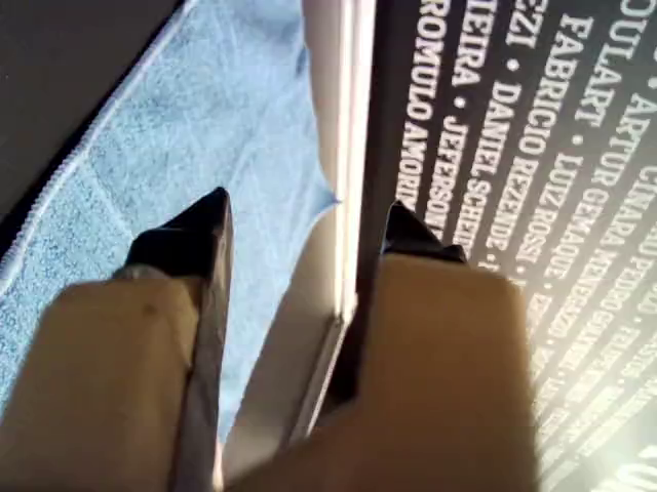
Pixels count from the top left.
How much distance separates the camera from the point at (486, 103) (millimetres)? Roughly 576 millimetres from the viewpoint.
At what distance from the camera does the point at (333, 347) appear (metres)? Maybe 0.83 metres.
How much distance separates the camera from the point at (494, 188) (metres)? Looks like 0.66 metres.
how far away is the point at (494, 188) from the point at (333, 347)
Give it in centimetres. It comes to 34 centimetres.
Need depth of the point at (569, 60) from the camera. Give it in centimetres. 51 centimetres from the camera.
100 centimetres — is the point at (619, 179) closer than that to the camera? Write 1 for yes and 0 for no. 1
